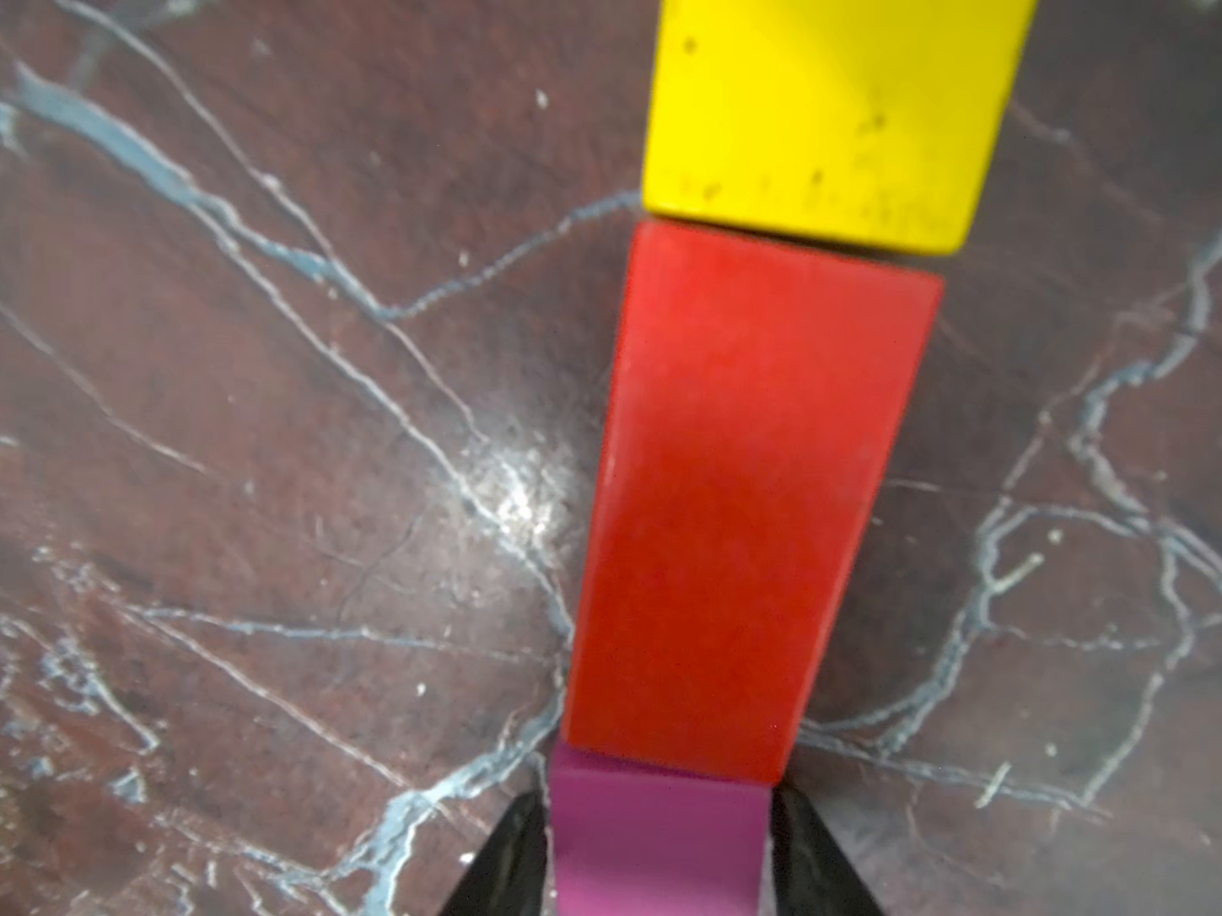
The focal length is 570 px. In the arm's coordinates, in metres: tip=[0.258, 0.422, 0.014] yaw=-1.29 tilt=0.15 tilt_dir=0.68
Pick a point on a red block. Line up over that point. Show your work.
Red block: pixel (743, 507)
Going straight down, the gripper lands at: (658, 821)
Error right in the picture: about 0.009 m
Error up in the picture: about 0.058 m
Picture right, in the arm's axes = (cos(yaw), sin(yaw)) = (cos(-1.29), sin(-1.29)) = (0.277, -0.961)
Picture up, in the arm's axes = (-sin(yaw), cos(yaw)) = (0.961, 0.277)
Move = error right * picture right + error up * picture up = 0.009 * (0.277, -0.961) + 0.058 * (0.961, 0.277) = (0.058, 0.007) m
Goal = tip + move = (0.258, 0.422) + (0.058, 0.007) = (0.316, 0.429) m
Distance to move = sqrt(0.058^2 + 0.007^2) = 0.058 m
Lined up already (within 0.02 m)? 0.058 >= 0.02, so no
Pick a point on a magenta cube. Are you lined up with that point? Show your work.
Magenta cube: pixel (656, 855)
Going straight down, the gripper lands at: (658, 821)
Error right in the picture: about 0.000 m
Error up in the picture: about 0.007 m (measured in the arm's xy plane; from this camera angle, the point appears below the landing spot)
Picture right, in the arm's axes = (cos(yaw), sin(yaw)) = (cos(-1.29), sin(-1.29)) = (0.277, -0.961)
Picture up, in the arm's axes = (-sin(yaw), cos(yaw)) = (0.961, 0.277)
Move = error right * picture right + error up * picture up = 0.000 * (0.277, -0.961) + 0.007 * (0.961, 0.277) = (0.007, 0.002) m
Goal = tip + move = (0.258, 0.422) + (0.007, 0.002) = (0.265, 0.424) m
Distance to move = sqrt(0.007^2 + 0.002^2) = 0.007 m
Lined up (within 0.02 m)? 0.007 < 0.02, so yes
